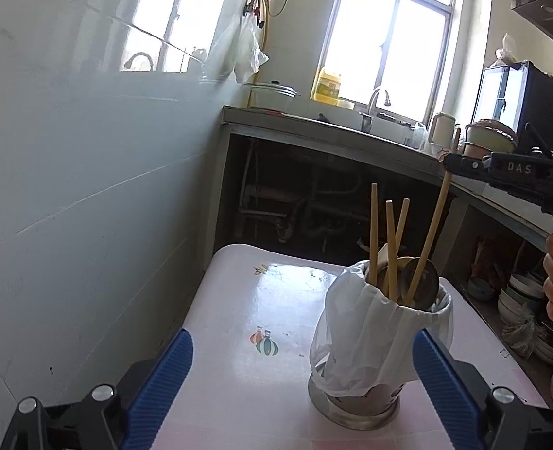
[request] Give me the depth of the metal utensil holder near column 365, row 405. Measure in mm. Number only.
[reply] 268
[request] how far away is the small table near column 249, row 297 from the point at column 447, row 62
Measure in mm. Number only.
[reply] 1919
[request] For this image, is the camera closer to the small table near column 249, row 297 or not, when compared with the counter near column 346, row 134? (Y/N)
[reply] Y
[request] Out of the point at column 438, row 382 and the point at column 278, row 17, which is closer in?
[reply] point at column 438, row 382
